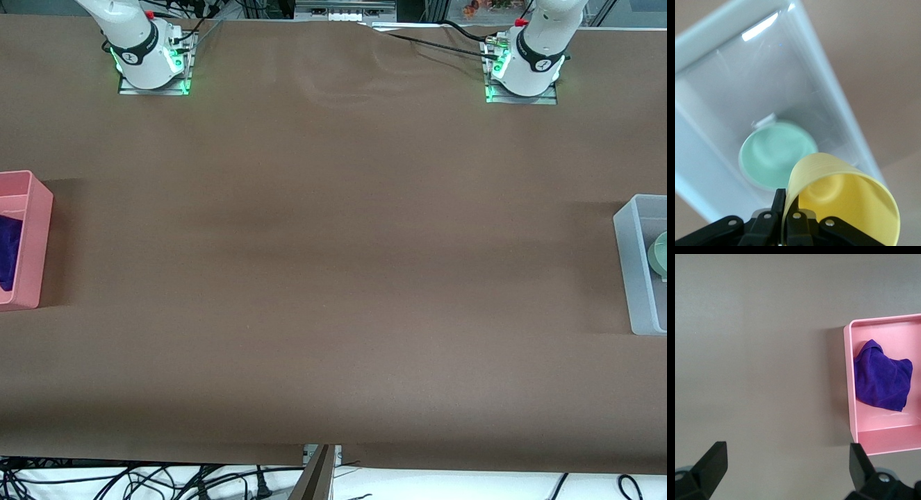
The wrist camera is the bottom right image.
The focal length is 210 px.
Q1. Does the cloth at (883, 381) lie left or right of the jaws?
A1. It's right for the cloth at (883, 381).

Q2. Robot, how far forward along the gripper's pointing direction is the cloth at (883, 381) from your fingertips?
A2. Still 37.2 centimetres.

